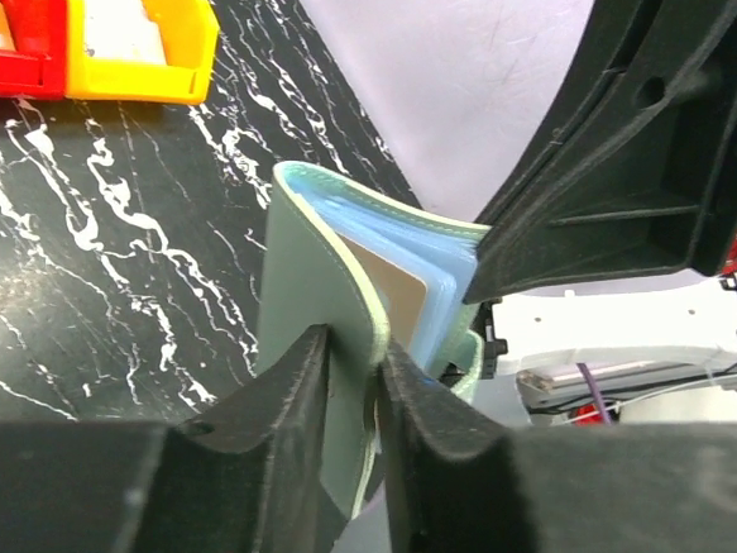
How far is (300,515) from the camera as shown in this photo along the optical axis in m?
0.082

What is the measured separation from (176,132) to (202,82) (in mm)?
51

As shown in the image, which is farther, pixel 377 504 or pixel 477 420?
pixel 377 504

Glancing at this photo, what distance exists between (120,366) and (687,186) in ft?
1.114

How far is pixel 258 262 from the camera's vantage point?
459mm

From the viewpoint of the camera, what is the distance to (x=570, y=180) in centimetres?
15.2

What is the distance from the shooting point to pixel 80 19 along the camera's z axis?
321 mm

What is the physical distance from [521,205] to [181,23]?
381 millimetres

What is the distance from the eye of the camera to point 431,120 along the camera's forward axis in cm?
67.3

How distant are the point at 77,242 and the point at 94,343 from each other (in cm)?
7.4

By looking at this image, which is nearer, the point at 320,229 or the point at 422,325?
the point at 320,229

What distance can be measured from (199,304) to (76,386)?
0.111 meters

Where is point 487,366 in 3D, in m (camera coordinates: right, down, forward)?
(0.102, 0.077, 0.426)

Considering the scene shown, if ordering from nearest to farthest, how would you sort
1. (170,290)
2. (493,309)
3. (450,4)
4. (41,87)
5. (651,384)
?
(41,87)
(170,290)
(493,309)
(450,4)
(651,384)

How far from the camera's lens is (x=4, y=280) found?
11.89 inches

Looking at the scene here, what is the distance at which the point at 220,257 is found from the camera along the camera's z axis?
0.430 metres

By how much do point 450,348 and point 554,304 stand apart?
27.6 cm

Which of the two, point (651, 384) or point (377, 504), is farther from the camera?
point (651, 384)

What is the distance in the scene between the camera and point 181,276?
39.5cm

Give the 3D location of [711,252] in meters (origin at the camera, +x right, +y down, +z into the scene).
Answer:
(0.114, -0.008, 0.165)

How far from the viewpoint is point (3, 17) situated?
33.6cm

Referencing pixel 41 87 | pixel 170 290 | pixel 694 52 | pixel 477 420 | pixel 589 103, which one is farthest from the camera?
pixel 170 290

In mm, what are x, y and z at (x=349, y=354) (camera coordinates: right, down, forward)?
(-5, 21, 135)
